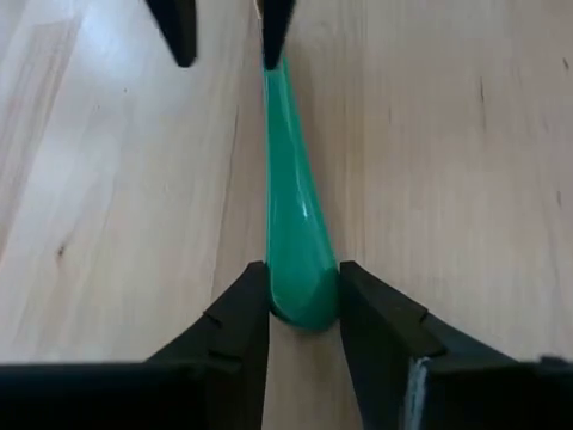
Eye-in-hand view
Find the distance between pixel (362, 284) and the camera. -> 0.087 m.
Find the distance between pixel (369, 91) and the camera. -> 0.109 m.
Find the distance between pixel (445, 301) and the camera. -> 0.089 m.
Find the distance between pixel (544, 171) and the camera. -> 0.092 m.
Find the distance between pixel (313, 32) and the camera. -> 0.120 m.
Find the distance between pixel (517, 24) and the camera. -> 0.104 m.
